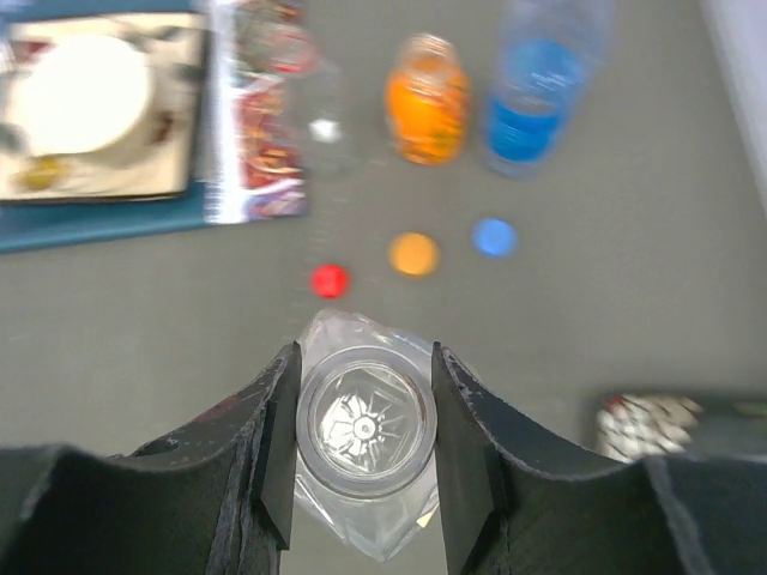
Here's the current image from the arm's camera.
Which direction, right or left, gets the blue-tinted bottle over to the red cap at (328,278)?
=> left
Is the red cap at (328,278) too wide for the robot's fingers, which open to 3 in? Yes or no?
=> no
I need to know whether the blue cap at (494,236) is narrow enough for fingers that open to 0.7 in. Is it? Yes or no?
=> no
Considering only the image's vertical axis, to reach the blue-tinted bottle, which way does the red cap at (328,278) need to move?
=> up
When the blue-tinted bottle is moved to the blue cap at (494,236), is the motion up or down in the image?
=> down
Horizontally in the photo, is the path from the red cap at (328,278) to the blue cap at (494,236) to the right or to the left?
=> right
